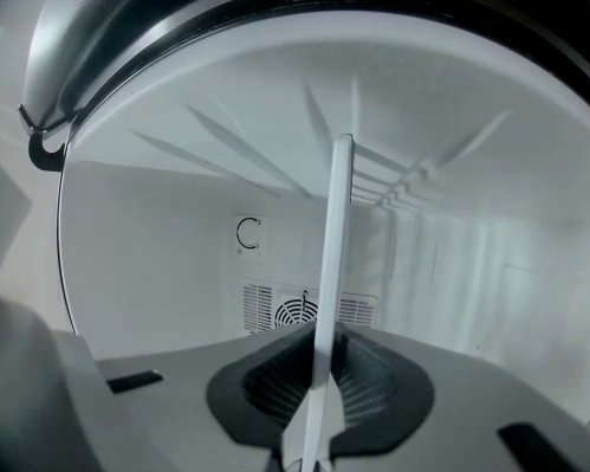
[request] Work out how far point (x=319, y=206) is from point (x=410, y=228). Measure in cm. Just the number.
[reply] 12.6
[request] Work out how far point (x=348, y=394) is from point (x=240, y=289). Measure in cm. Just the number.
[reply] 23.5
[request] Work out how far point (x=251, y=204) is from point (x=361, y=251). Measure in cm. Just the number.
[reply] 17.1
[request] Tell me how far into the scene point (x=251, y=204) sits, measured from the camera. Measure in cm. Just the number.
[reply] 26.3
